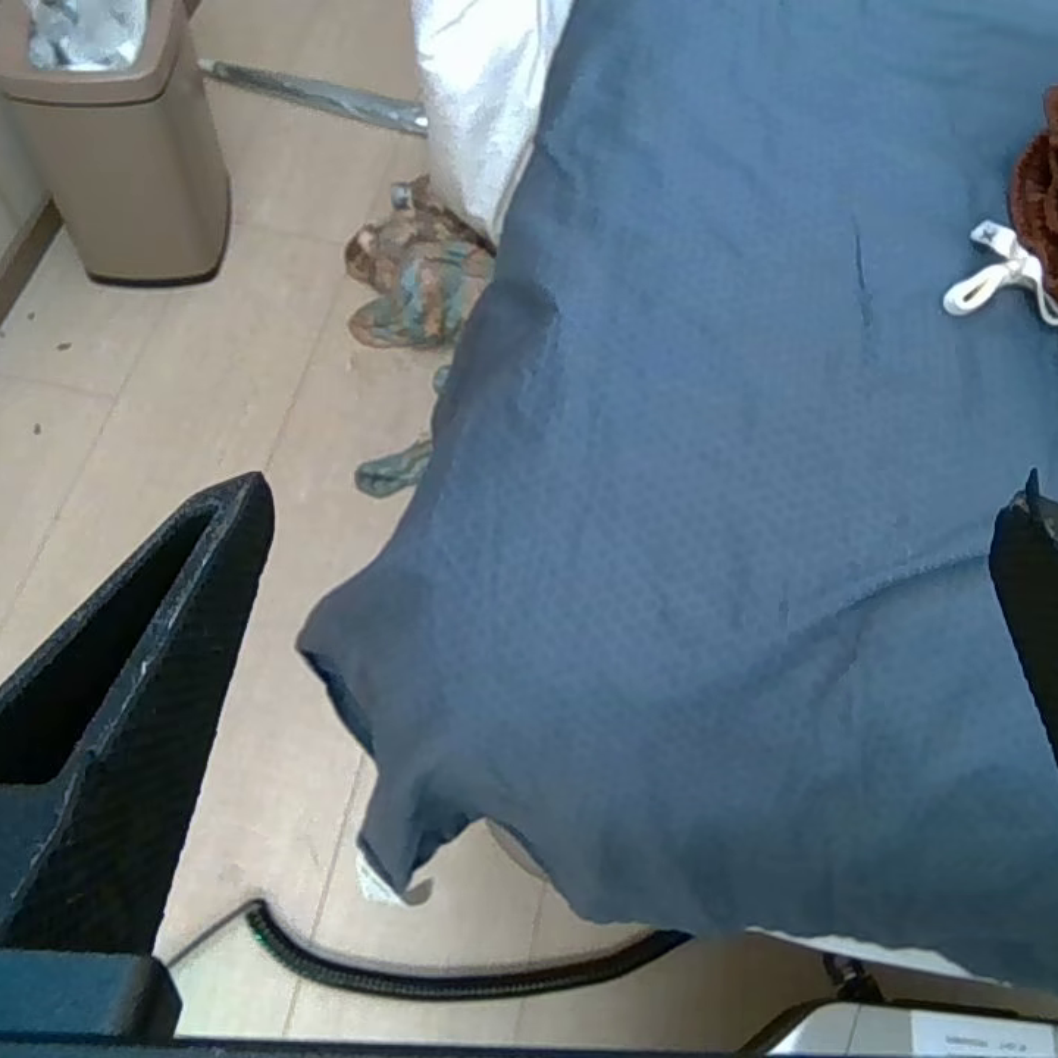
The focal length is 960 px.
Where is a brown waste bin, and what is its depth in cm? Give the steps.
Pixel: (121, 127)
Edge pixels: (35, 157), (210, 113)
Size in pixels = sqrt((210 - 35)**2 + (157 - 113)**2) = 180 px
True size ~ 18.4 cm
Depth = focal length * true size / size in pixels = 960 * 18.4 / 180 = 98.1 cm
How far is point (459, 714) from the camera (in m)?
0.402
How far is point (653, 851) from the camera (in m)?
0.410
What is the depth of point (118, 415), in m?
1.002
